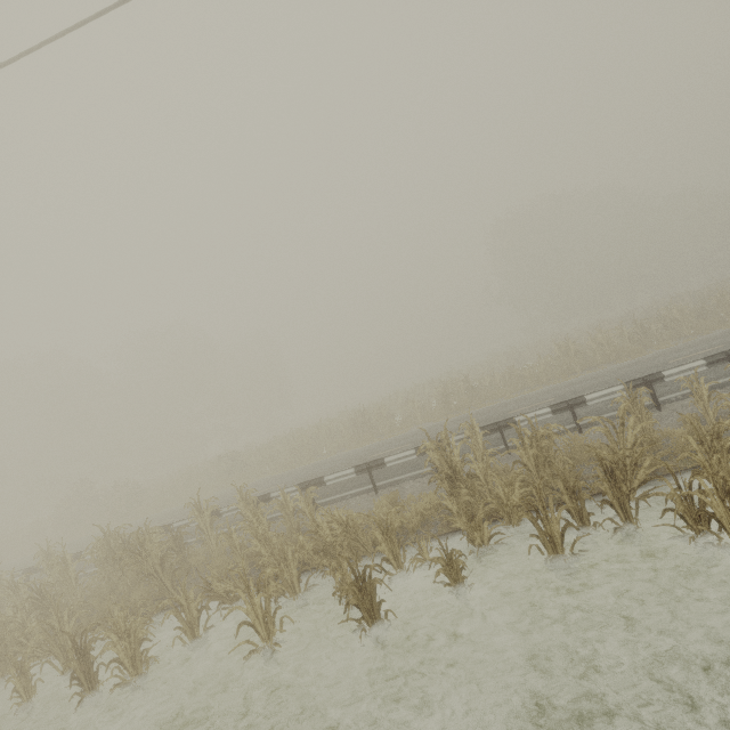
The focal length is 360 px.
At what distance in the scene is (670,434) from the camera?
7.92 metres

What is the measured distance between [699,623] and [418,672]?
3.65 meters

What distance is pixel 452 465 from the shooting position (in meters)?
7.29

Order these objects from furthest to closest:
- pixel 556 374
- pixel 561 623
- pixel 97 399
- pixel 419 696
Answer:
pixel 97 399 → pixel 556 374 → pixel 561 623 → pixel 419 696

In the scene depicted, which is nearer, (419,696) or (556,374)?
(419,696)

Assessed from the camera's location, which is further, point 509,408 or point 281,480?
point 281,480

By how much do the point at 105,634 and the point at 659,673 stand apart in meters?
8.66

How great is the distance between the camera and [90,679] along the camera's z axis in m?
6.62

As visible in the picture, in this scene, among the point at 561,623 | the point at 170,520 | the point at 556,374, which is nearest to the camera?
the point at 561,623

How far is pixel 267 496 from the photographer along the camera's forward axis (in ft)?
39.5

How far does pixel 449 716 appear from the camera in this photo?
14.6ft

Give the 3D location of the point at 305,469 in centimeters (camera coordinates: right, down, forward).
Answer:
(-295, 514, 1798)

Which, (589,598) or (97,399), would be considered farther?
(97,399)

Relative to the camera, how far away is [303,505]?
9.27 meters

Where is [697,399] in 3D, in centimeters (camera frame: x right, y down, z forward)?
(719, 75, 790)

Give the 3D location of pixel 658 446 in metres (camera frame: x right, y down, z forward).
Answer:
(6.08, 1.69, 7.55)
